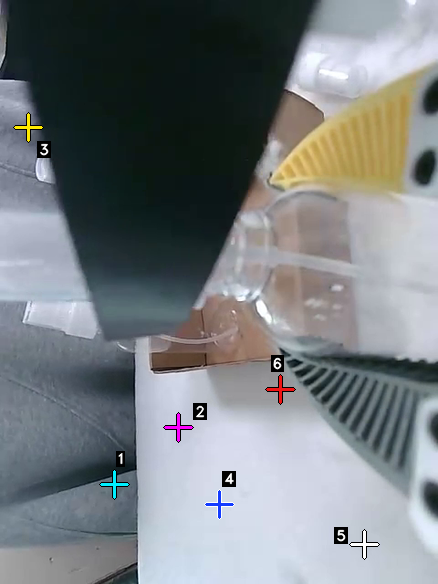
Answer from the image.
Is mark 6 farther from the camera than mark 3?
Nope

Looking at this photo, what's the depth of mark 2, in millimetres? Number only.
452

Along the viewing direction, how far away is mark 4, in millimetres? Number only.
388

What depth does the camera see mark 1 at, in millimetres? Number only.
500

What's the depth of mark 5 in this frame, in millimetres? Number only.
259

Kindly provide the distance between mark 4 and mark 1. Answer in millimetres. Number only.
172

